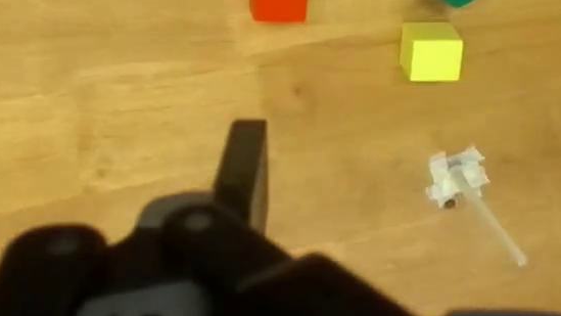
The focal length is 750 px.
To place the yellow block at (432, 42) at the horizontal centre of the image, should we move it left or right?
Left
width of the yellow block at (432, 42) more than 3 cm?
Yes
